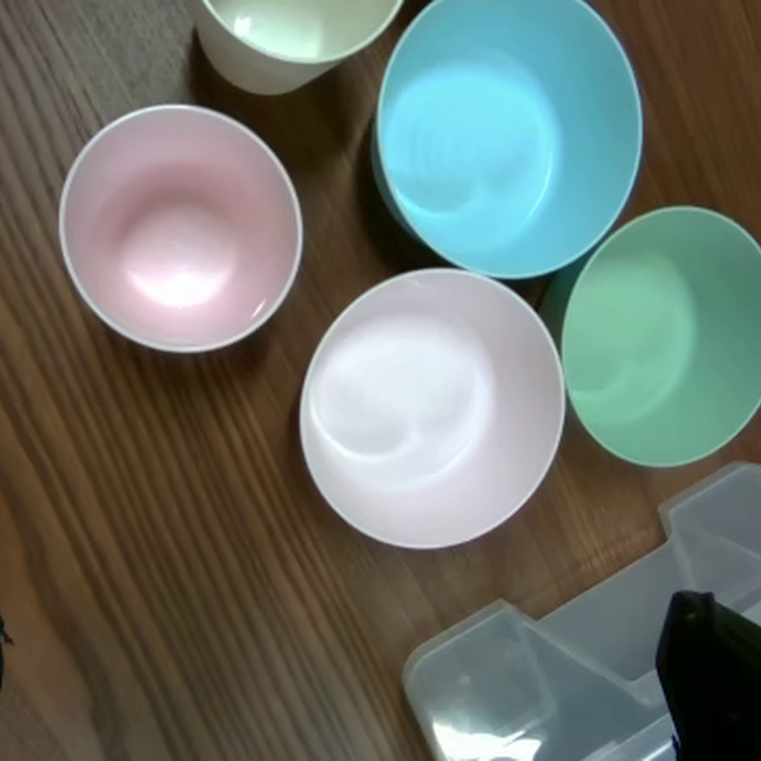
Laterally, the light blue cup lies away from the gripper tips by 3.3 inches right.
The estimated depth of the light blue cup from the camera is 12.7 inches.
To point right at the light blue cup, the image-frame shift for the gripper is up.
